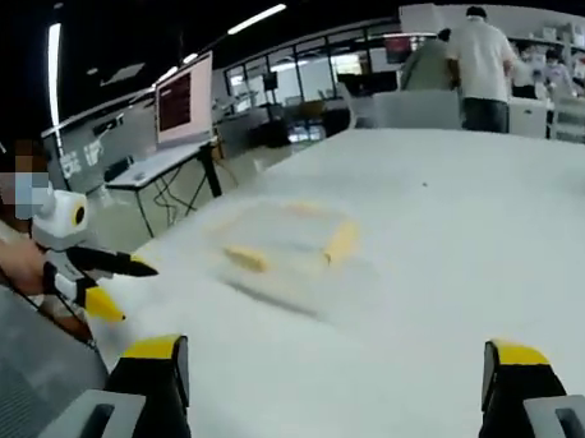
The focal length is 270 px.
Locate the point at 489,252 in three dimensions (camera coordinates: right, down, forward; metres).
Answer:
(0.255, 0.043, 0.284)

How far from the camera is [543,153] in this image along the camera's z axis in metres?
0.526

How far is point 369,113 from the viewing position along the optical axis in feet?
7.897

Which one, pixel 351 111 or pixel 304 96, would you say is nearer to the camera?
pixel 351 111

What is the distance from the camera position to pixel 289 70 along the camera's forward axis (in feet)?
16.034

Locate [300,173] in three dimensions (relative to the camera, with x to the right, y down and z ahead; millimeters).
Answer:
(22, -126, 739)

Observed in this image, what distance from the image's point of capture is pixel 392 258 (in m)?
0.331

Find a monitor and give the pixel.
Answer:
(176,102)

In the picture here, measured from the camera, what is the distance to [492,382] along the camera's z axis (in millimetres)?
64

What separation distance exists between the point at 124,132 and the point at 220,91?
2.168 metres

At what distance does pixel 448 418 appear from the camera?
5.45 inches

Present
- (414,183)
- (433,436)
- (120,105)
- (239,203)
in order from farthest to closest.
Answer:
(120,105), (239,203), (414,183), (433,436)

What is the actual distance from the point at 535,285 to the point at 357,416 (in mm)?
245

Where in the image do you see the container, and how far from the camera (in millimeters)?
[281,243], 434 millimeters

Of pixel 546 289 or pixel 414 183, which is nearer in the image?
pixel 546 289

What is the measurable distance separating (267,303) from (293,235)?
6.00 inches

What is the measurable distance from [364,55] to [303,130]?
1.877 meters

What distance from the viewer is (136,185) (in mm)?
536

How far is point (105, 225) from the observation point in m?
3.072
